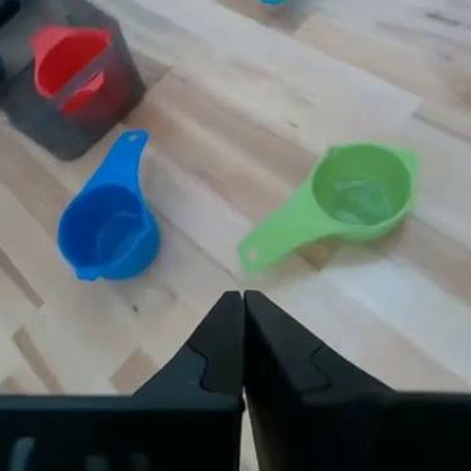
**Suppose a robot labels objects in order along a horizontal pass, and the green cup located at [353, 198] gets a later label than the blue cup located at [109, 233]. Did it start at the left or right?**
Left

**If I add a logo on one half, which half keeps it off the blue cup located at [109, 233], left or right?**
Right

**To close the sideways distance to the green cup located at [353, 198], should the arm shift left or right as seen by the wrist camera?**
Right

